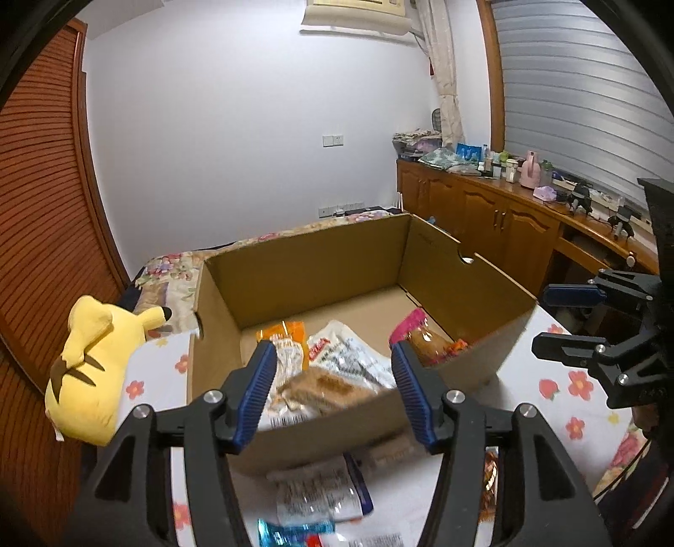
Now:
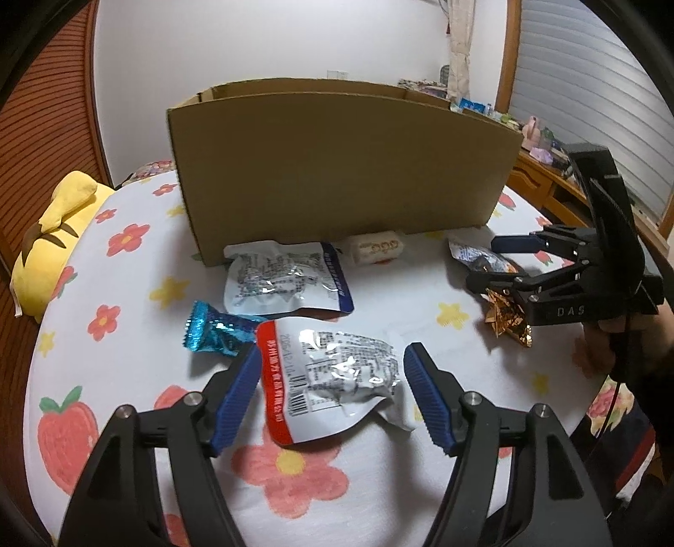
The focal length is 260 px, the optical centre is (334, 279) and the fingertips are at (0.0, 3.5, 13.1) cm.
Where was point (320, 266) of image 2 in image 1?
[345, 479]
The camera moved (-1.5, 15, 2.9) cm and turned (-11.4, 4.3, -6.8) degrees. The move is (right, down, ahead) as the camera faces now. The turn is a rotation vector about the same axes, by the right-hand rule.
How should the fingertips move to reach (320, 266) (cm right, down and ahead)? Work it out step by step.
Same point in image 1: (345, 479)
Lens distortion: too large to triangulate
Depth ~ 18.4 cm
Right of the camera = (x - centre x) * depth / focal length = (320 - 334) * 18.4 / 260 = -1.0 cm
Down from the camera = (y - centre y) * depth / focal length = (266 - 279) * 18.4 / 260 = -0.9 cm
Offset = (right, down, depth) - fingertips = (-1.0, -0.9, 18.4) - (0.0, 3.5, 13.1) = (-1.0, -4.4, 5.3) cm
Between the fingers? no
